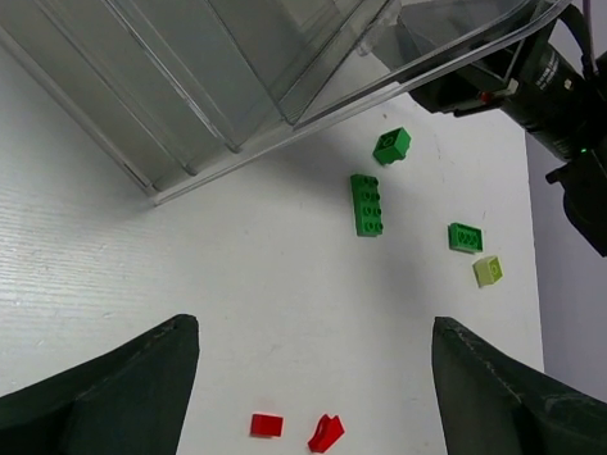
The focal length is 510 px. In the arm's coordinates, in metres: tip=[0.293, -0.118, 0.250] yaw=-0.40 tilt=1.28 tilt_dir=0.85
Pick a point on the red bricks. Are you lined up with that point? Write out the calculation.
Red bricks: pixel (325, 433)
Going straight down, the gripper lands at: (46, 364)
Offset right in the image ≈ 0.230 m
Offset up in the image ≈ -0.047 m
Image right, in the arm's axes = (cos(yaw), sin(yaw)) = (cos(-0.40), sin(-0.40)) = (0.921, -0.389)
Image up, in the arm's axes = (-sin(yaw), cos(yaw)) = (0.389, 0.921)
Move = offset right · image right + offset up · image up = 0.230 · (0.921, -0.389) + (-0.047) · (0.389, 0.921) = (0.194, -0.133) m
Target = tip + move = (0.293, -0.118) + (0.194, -0.133) = (0.487, -0.251) m
Distance to move = √(0.194² + (-0.133)²) = 0.235 m
Lined up (within 0.02 m)? 0.235 ≥ 0.02, so no
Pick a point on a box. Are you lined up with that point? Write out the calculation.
Box: pixel (188, 62)
Going straight down, the gripper lands at: (46, 364)
Offset right in the image ≈ 0.003 m
Offset up in the image ≈ 0.146 m
Image right, in the arm's axes = (cos(yaw), sin(yaw)) = (cos(-0.40), sin(-0.40)) = (0.921, -0.389)
Image up, in the arm's axes = (-sin(yaw), cos(yaw)) = (0.389, 0.921)
Move = offset right · image right + offset up · image up = 0.003 · (0.921, -0.389) + 0.146 · (0.389, 0.921) = (0.060, 0.133) m
Target = tip + move = (0.293, -0.118) + (0.060, 0.133) = (0.353, 0.015) m
Distance to move = √(0.060² + 0.133²) = 0.146 m
Lined up (within 0.02 m)? 0.146 ≥ 0.02, so no
